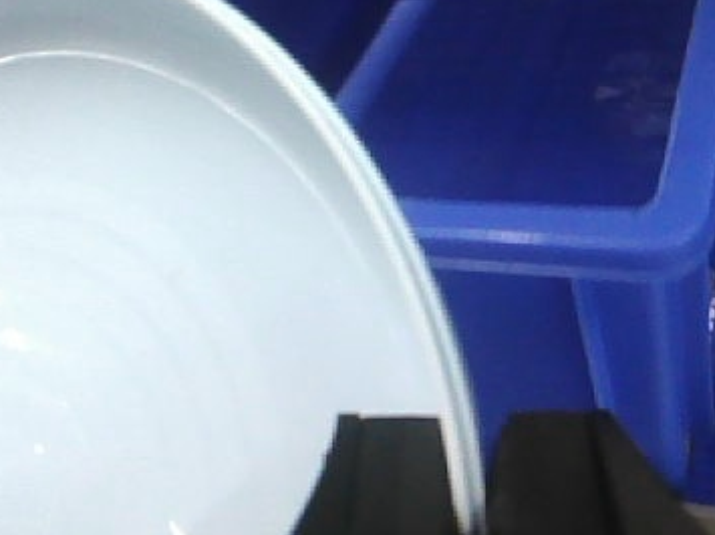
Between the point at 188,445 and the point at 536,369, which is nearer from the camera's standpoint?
the point at 188,445

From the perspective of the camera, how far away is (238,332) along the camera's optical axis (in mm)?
153

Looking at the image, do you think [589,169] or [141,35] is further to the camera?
[589,169]

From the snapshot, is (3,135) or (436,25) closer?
(3,135)

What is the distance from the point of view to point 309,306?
14.6 cm

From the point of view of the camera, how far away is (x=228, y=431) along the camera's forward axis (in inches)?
6.09

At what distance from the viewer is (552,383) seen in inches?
15.18

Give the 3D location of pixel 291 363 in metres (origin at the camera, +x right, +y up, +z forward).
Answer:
(-0.010, -0.014, 0.148)

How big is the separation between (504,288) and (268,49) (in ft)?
0.775

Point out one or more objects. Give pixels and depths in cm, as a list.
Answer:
- pale blue-white plate [87,348]: 16.5 cm

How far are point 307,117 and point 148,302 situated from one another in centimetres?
4.8

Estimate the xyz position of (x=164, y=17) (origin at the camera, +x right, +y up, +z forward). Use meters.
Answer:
(-0.027, 0.035, 0.140)

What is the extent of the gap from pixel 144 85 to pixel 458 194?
47.7 cm

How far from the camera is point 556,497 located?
9.9cm

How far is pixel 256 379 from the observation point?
5.98 inches

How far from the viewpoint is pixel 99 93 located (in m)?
0.156

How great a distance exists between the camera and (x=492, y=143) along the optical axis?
643mm

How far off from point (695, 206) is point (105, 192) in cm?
20.8
